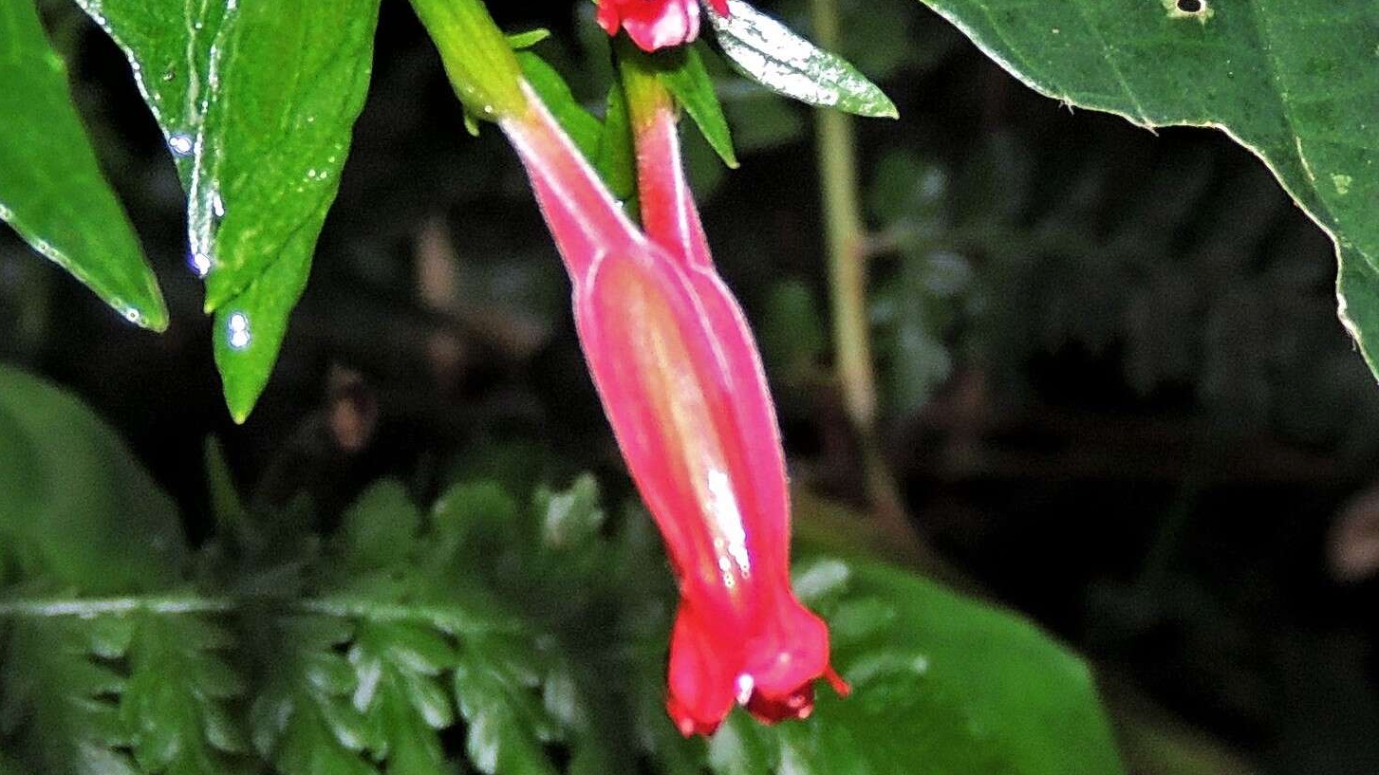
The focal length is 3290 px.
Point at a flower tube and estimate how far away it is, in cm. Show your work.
Location: (683, 427)
Opposite edges: (532, 94), (777, 718)
Size in the image = √((777 − 532)² + (718 − 94)²) = 670 px
Physical size ≈ 2.8 cm
Depth = focal length × physical size ÷ size in the image = 3290 × 2.8 ÷ 670 = 13.7 cm
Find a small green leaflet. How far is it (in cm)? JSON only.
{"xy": [792, 64], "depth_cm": 13.6}
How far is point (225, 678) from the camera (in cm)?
19.0
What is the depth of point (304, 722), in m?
0.190
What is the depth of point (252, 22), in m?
0.130
